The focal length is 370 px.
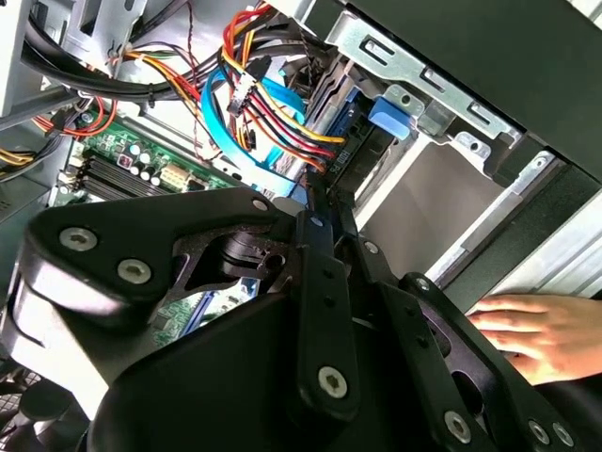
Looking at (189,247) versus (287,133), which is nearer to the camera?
(189,247)

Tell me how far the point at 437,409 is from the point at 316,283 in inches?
1.37

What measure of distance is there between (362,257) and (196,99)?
0.165 m

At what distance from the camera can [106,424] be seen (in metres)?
0.051

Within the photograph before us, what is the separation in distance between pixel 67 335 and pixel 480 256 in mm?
158

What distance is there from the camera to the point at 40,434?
0.309 metres

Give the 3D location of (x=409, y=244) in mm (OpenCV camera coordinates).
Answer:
(75, 14, 252)

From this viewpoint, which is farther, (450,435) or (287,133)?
(287,133)

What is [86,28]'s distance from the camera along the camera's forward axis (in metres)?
0.229

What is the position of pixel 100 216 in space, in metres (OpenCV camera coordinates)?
(-0.041, -0.002, 0.076)

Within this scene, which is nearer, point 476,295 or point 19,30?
point 19,30

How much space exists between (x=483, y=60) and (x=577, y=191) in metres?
0.069

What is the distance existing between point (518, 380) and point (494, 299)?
35.0 cm

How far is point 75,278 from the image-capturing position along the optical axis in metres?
0.062

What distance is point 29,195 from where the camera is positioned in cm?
32.4

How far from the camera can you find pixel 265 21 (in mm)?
179

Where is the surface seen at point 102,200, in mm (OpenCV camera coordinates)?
(-176, -22, 331)

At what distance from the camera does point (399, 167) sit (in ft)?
0.549

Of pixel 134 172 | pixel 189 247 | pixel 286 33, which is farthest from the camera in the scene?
pixel 134 172

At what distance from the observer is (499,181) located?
0.154 meters

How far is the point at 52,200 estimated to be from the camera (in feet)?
1.142

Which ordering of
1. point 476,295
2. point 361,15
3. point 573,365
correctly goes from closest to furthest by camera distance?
point 361,15 → point 476,295 → point 573,365

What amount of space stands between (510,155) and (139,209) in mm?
139
